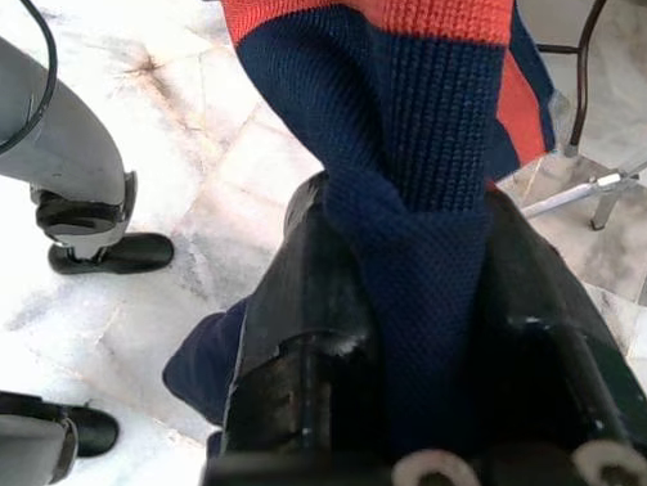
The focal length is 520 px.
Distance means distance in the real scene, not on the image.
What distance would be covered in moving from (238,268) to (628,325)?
798mm

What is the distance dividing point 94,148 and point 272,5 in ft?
1.339

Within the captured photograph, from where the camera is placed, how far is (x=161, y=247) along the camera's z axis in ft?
2.782

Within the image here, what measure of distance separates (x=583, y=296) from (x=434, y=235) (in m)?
0.021

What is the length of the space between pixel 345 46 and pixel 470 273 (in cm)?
3.8

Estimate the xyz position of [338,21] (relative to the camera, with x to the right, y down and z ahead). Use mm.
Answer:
(2, -34, 77)

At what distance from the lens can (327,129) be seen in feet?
0.226

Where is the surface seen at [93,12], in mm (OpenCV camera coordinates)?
(-426, -429, 966)

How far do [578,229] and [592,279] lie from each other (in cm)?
11.0

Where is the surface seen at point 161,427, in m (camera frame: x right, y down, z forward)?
(-0.244, 0.278, 0.802)

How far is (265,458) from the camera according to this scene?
62 mm

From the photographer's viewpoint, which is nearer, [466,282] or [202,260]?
[466,282]

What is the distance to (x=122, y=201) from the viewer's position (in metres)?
0.544

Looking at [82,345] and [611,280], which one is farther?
[611,280]

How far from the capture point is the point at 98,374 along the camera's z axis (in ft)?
2.616

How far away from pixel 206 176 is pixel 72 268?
263 mm

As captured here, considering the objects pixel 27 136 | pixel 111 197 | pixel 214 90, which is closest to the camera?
pixel 27 136

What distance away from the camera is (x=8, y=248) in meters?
0.816

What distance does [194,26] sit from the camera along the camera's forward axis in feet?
3.288

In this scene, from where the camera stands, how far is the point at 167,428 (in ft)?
2.637

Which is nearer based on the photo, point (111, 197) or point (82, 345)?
point (111, 197)

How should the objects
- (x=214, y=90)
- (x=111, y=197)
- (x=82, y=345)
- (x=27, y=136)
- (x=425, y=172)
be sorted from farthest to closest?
1. (x=214, y=90)
2. (x=82, y=345)
3. (x=111, y=197)
4. (x=27, y=136)
5. (x=425, y=172)

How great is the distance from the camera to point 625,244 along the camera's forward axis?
3.593 ft
